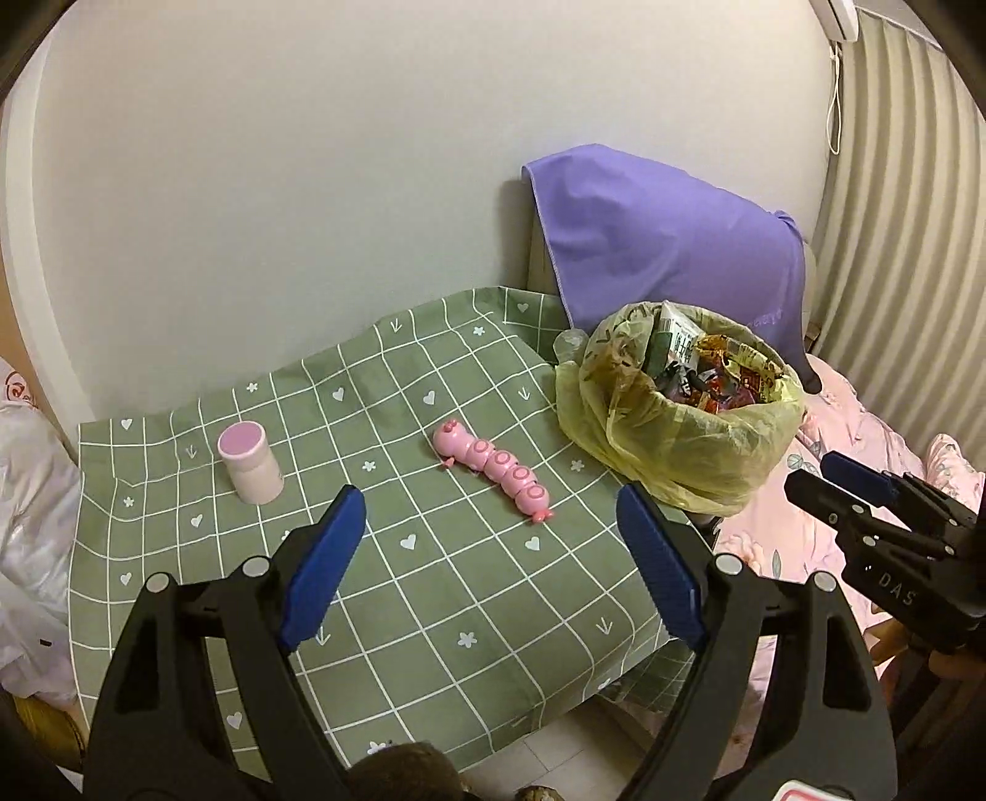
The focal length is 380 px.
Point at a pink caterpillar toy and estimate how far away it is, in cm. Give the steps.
Position in the image: (453, 443)
Opposite edges: (433, 432), (549, 504)
Apparent span = sqrt((549 - 433)^2 + (504 - 432)^2) = 137 px
True span ≈ 13.2 cm
Distance = focal length * true span / apparent span = 380 * 13.2 / 137 = 36.6 cm
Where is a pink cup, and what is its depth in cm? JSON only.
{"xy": [248, 457], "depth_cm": 27.4}
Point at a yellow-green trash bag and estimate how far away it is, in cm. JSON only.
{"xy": [703, 463], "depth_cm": 30.1}
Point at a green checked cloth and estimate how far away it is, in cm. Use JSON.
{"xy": [470, 624], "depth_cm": 24.8}
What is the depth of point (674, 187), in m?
0.475
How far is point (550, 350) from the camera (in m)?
0.507
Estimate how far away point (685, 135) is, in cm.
51.8
